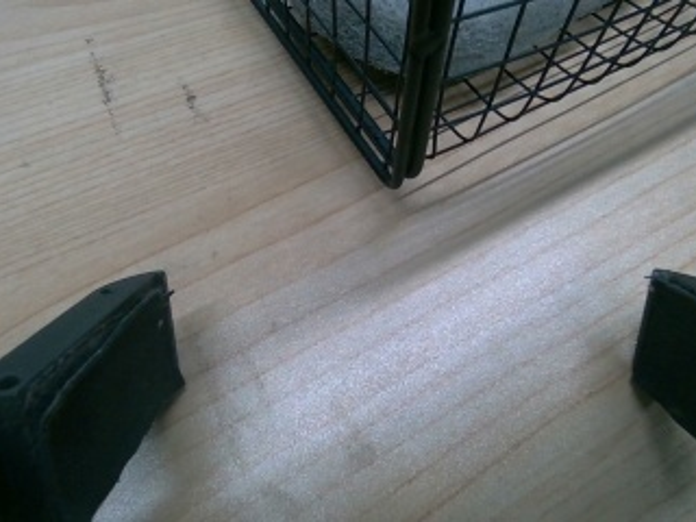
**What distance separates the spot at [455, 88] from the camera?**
roughly 0.133 m

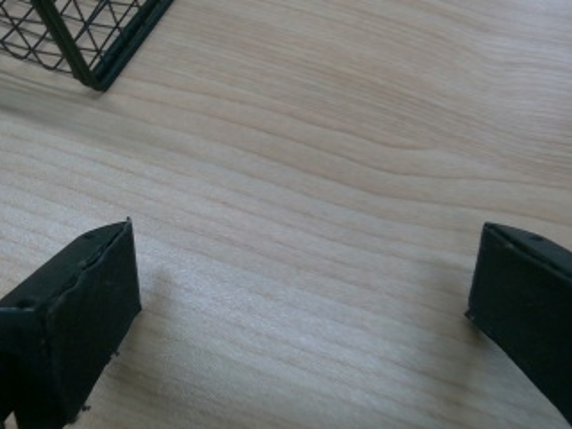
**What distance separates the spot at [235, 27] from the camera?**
roughly 0.148 m

